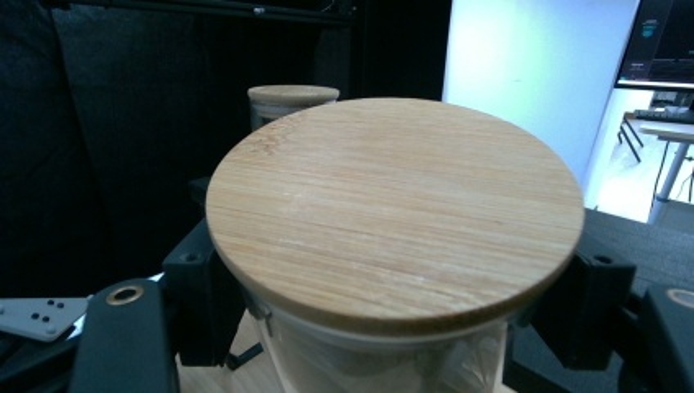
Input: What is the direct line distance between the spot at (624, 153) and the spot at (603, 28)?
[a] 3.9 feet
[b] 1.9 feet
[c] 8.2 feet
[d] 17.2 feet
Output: [c]
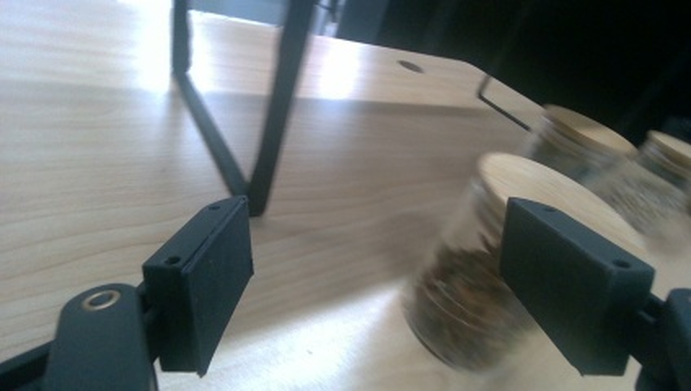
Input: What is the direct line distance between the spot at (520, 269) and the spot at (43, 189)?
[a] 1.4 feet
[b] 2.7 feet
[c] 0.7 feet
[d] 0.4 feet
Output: [c]
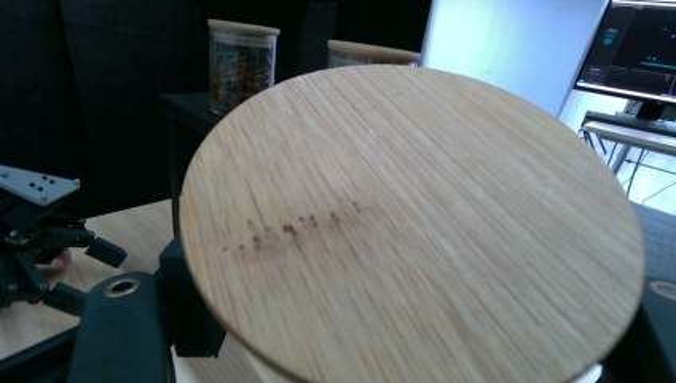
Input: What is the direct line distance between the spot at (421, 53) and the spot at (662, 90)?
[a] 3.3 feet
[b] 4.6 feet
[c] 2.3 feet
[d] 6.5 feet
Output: [a]
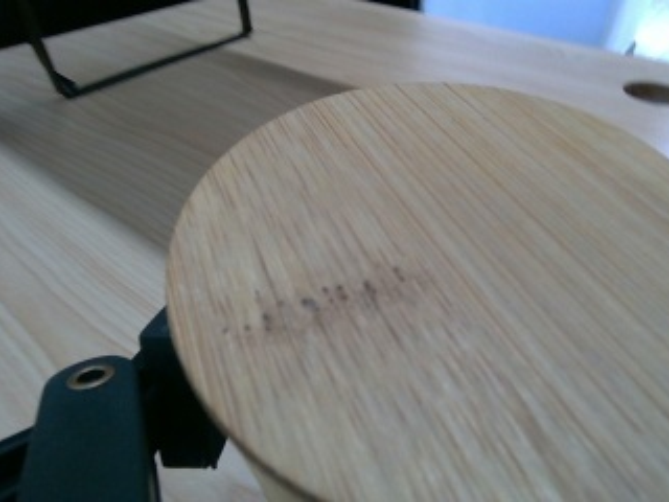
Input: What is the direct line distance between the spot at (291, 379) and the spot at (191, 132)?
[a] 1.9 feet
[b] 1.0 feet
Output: [b]
